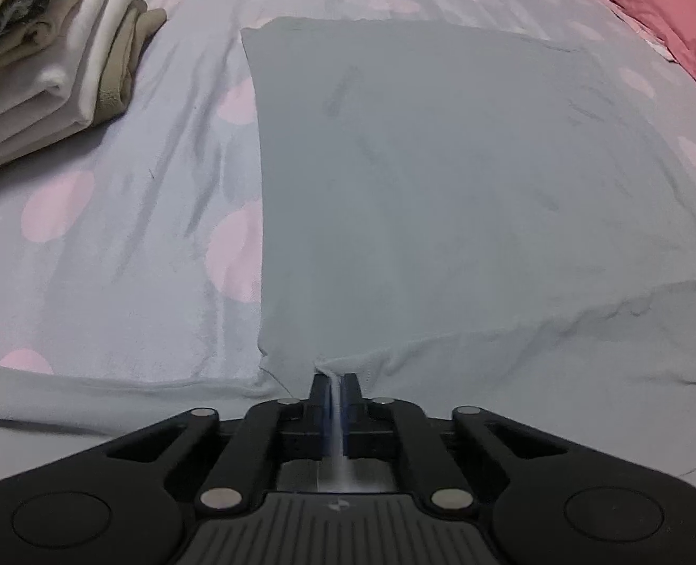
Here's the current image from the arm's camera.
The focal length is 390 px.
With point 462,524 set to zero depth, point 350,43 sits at 283 millimetres.
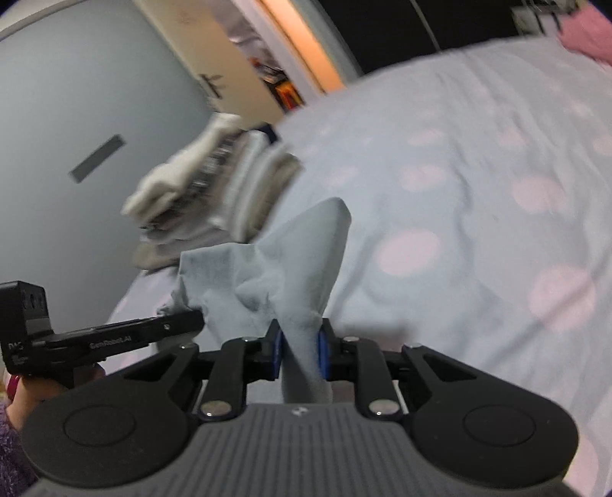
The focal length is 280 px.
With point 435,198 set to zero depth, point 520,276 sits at -135 millimetres.
